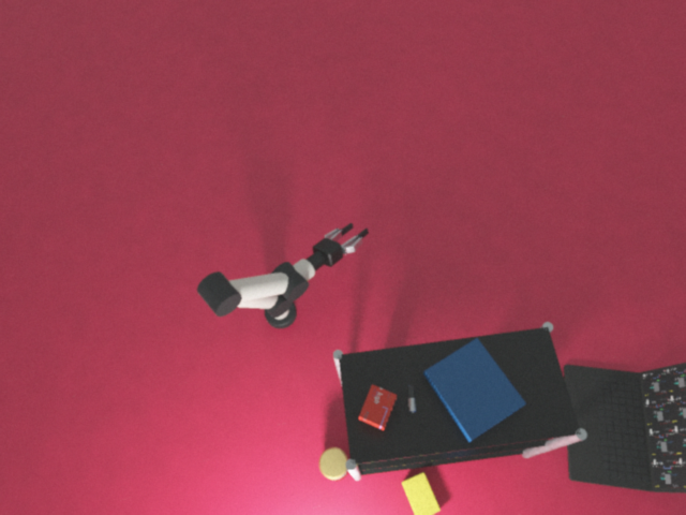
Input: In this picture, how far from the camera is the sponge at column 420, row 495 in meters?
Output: 1.30
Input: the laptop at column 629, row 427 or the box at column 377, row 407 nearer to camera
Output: box
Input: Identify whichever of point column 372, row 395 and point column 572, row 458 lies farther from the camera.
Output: point column 572, row 458
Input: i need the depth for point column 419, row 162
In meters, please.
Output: 1.80
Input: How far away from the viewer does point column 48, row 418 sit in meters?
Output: 1.48
